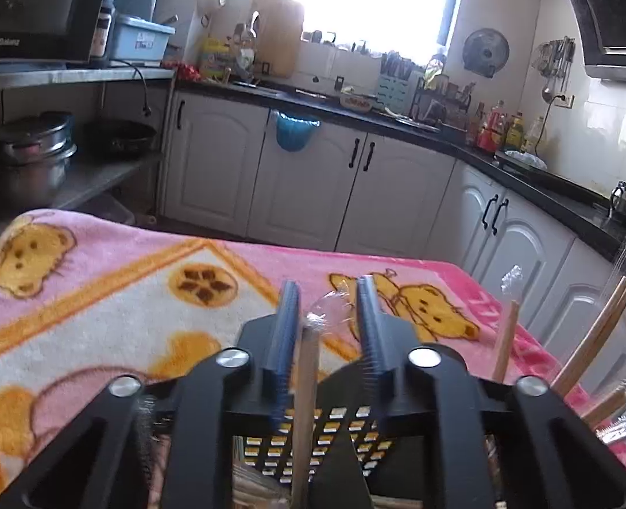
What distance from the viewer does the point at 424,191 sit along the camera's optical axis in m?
1.473

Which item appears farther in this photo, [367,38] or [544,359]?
[367,38]

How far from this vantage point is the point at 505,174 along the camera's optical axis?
3.291ft

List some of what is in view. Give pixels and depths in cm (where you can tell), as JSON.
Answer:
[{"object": "black perforated utensil holder", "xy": [352, 440]}, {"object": "pink bear blanket", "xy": [93, 314], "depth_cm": 32.9}]

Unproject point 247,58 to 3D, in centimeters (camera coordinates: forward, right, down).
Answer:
(150.9, -32.8, -93.7)

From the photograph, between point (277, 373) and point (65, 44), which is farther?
point (65, 44)

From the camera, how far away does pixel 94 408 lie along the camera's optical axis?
6.1cm

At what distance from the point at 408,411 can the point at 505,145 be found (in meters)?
1.892

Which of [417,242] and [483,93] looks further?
[483,93]

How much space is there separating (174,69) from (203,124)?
26.9cm

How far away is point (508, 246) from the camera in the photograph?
3.184ft

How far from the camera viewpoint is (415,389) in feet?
0.241

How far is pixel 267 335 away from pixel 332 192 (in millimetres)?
1418

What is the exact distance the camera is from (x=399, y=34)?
5.631 ft

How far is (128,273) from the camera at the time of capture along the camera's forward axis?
1.353 feet

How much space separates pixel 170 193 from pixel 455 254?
1.253m

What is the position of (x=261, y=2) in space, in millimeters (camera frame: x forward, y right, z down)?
(1527, -291, -1332)

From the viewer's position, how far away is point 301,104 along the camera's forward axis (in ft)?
4.276
